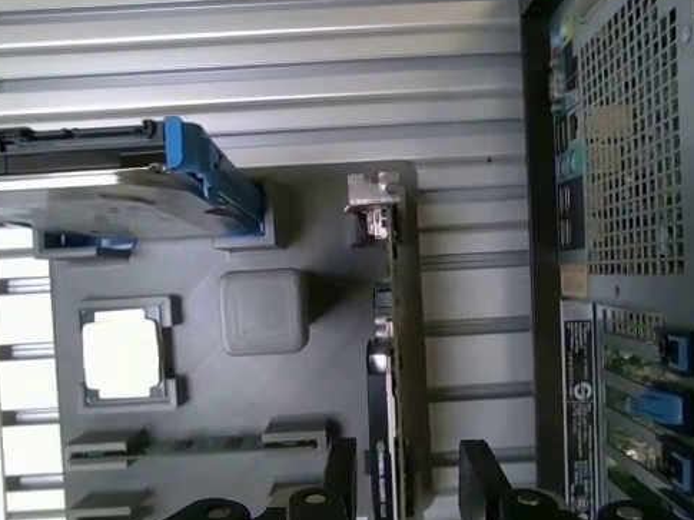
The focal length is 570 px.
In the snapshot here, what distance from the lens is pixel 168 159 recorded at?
17.6 centimetres

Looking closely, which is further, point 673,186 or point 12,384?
point 12,384

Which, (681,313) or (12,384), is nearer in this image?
(681,313)

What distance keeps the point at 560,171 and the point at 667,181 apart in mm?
109

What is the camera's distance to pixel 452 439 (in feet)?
1.088

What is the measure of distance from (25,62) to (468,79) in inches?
10.45

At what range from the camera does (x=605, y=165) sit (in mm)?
249

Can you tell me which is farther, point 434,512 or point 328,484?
point 434,512

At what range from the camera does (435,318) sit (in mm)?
334

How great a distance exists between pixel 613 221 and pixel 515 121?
0.369 ft

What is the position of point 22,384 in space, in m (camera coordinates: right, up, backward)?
(-0.194, -0.075, -0.341)

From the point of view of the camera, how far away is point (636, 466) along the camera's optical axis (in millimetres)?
242

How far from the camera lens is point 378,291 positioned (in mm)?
262

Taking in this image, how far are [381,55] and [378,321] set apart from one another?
0.169m

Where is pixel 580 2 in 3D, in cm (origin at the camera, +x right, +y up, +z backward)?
(11.3, 12.5, -27.3)

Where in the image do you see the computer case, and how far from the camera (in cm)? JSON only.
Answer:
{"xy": [626, 221], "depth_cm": 23.2}

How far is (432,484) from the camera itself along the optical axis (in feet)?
1.092

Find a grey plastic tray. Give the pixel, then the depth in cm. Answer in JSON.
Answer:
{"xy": [284, 390], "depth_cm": 33.0}

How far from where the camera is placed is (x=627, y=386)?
271 millimetres
